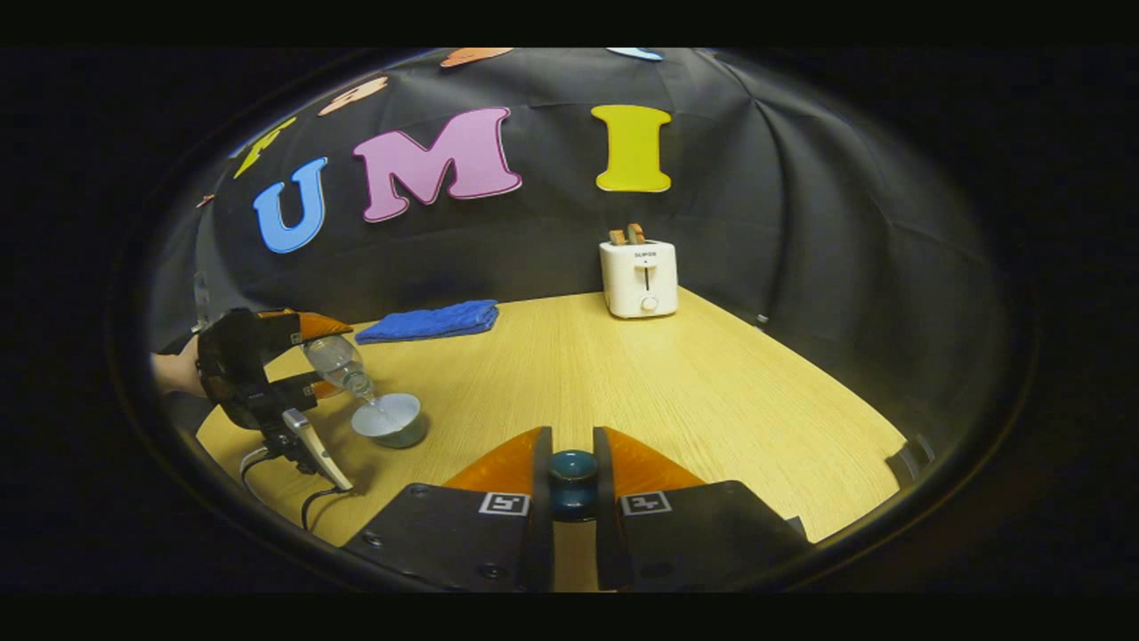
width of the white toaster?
Roughly 0.137 m
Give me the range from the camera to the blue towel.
Roughly 0.572 m
